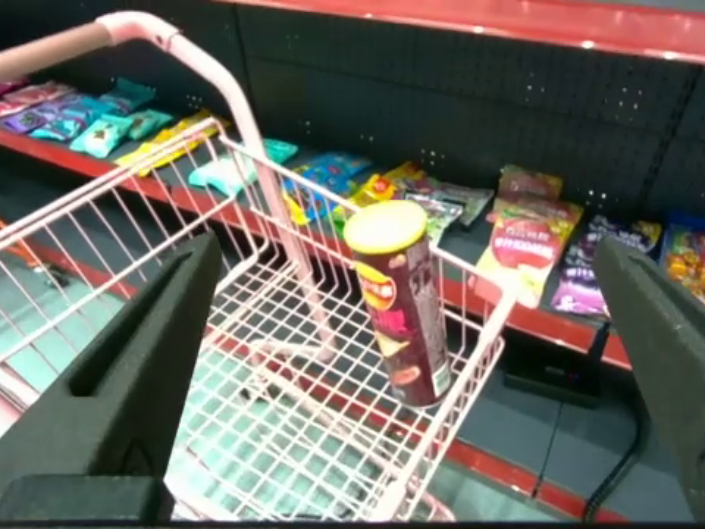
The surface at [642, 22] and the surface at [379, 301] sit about 341 mm from each other.
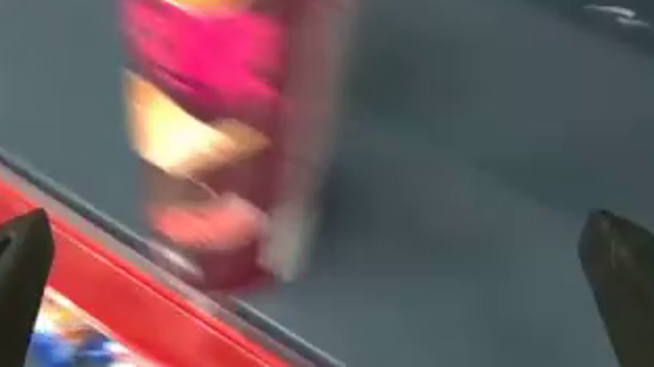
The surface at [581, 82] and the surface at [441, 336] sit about 203 mm from each other.
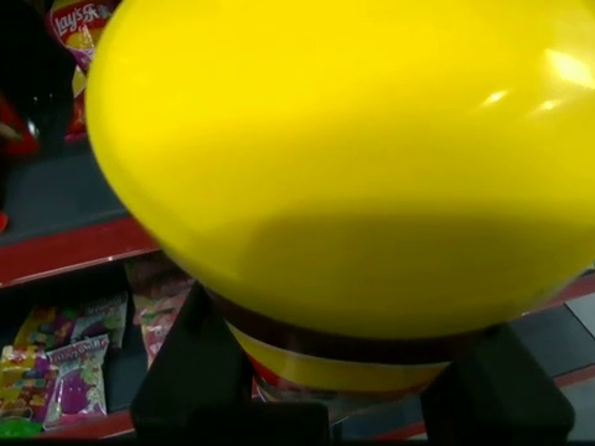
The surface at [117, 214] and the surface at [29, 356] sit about 519 mm from each other.
